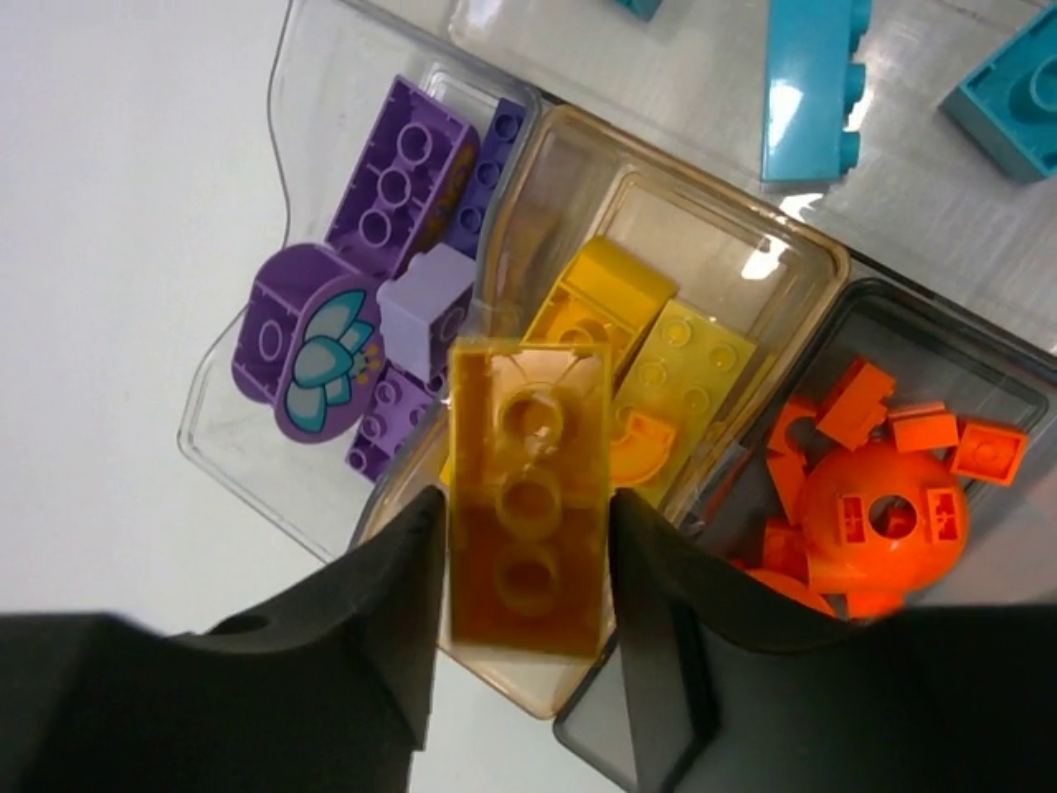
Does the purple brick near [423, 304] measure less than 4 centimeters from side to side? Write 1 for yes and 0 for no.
1

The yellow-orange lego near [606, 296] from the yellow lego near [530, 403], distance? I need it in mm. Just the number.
83

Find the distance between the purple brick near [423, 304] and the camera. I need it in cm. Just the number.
20.0

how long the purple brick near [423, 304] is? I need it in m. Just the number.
0.041

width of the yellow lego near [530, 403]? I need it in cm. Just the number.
3.2

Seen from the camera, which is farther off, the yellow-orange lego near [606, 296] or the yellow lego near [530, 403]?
yellow-orange lego

